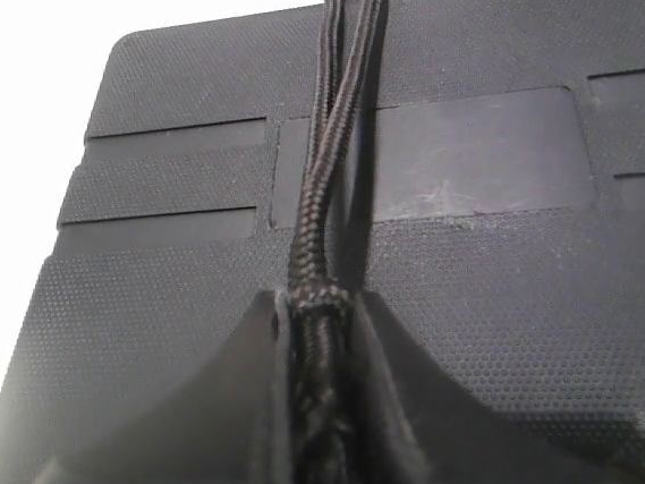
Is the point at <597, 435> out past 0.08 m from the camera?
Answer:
yes
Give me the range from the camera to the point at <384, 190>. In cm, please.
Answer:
17.1 cm
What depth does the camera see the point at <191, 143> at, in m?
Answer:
0.201 m
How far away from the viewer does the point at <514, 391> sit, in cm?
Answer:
13.6 cm
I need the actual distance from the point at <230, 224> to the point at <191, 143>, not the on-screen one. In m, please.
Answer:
0.040 m
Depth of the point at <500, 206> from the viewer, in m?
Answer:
0.159 m
